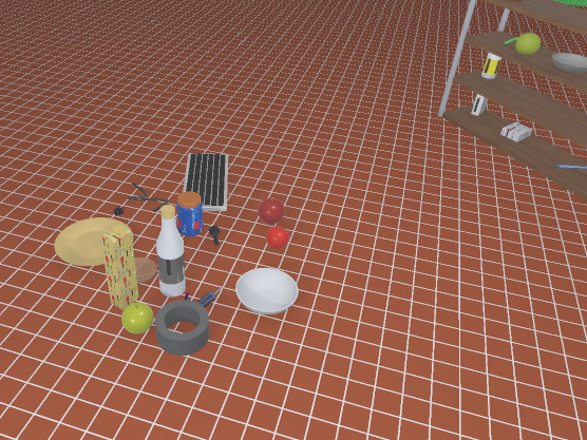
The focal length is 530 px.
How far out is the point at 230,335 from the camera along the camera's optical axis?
1.141 m

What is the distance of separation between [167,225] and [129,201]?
0.445 m

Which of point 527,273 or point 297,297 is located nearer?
point 297,297

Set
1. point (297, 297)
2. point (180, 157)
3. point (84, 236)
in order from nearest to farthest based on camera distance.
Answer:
point (297, 297) < point (84, 236) < point (180, 157)

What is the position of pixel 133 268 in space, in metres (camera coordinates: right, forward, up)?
(-0.350, 1.139, -0.106)

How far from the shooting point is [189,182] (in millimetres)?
1571

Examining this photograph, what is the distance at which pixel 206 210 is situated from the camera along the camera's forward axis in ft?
4.882

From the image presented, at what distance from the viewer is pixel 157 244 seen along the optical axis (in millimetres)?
1137

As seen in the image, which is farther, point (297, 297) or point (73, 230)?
point (73, 230)

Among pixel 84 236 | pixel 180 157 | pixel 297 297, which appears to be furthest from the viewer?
pixel 180 157

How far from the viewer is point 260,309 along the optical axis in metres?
1.204

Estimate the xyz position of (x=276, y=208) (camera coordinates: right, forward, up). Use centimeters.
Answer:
(-4.8, 142.9, 3.1)

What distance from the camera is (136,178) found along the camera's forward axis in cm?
159.0

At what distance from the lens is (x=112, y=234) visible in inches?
41.96

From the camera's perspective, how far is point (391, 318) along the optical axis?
123.1 cm

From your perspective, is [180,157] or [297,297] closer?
[297,297]

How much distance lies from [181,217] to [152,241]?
9.9cm

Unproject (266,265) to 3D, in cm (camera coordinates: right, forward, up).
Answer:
(-6.8, 133.2, -11.4)

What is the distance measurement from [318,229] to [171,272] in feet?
1.521

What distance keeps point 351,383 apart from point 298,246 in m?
0.431

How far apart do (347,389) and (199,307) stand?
350 mm

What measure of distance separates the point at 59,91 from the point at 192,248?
3.643 ft

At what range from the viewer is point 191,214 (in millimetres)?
1345
